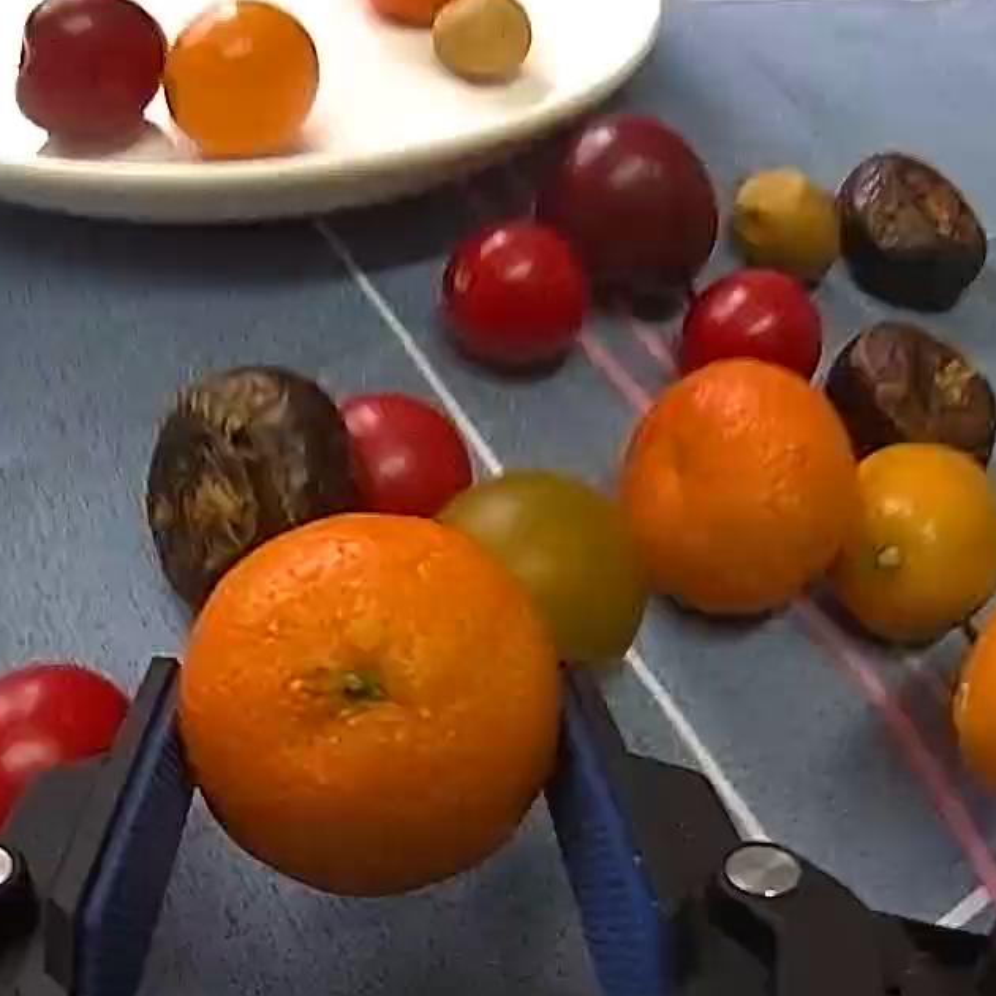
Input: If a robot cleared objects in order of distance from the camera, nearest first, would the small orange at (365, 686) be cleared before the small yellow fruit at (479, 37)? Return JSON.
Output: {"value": "yes"}
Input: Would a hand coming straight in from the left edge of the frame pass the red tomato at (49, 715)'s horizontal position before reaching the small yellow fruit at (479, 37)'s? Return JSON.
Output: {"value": "yes"}
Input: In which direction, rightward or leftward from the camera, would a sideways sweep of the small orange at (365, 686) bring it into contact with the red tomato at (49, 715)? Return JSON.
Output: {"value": "leftward"}
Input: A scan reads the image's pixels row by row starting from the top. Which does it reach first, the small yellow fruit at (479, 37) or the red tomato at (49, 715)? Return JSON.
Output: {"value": "the small yellow fruit"}
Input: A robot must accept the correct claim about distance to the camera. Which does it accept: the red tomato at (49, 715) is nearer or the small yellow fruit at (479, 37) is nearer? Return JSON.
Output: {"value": "the red tomato is nearer"}
